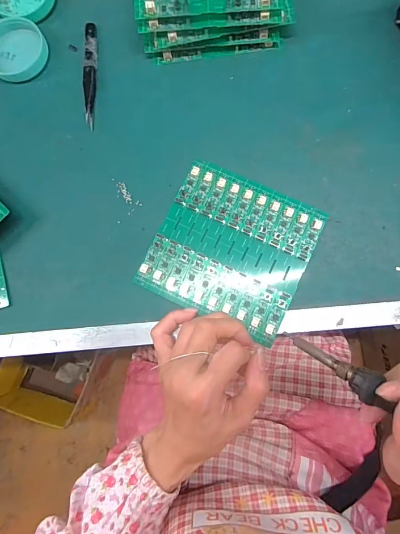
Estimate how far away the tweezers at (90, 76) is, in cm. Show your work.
Opposite edges: (90, 22), (90, 129)
Physical size parallel to the image plane ~ 10.9 cm
Size in the image = 129 - 22 = 107 px
Focal length ~ 330 px
Depth = focal length * physical size / size in the image = 330 * 10.9 / 107 = 33.6 cm
